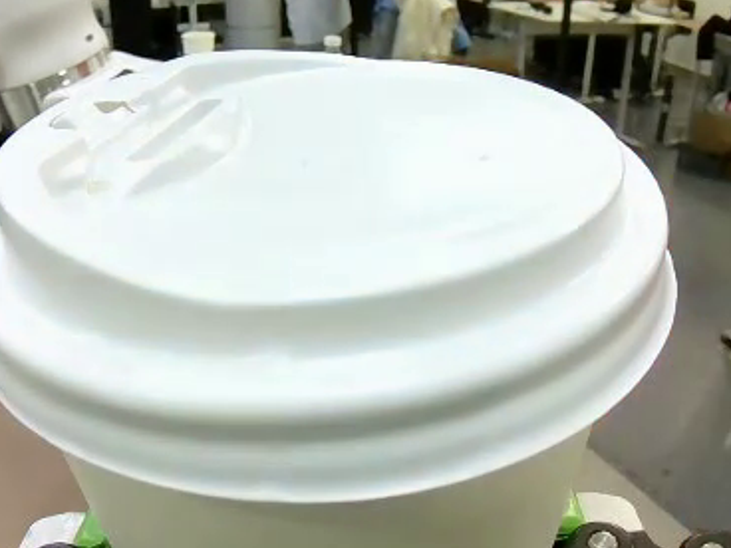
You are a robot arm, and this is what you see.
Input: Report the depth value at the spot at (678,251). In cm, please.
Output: 326.3 cm.
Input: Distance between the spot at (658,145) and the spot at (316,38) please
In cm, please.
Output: 278.8 cm.
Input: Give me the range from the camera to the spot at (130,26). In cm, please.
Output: 413.7 cm.
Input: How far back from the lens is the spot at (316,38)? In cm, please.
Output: 301.5 cm.
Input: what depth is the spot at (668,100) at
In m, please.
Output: 5.251 m.
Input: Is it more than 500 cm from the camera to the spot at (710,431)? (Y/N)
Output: N.
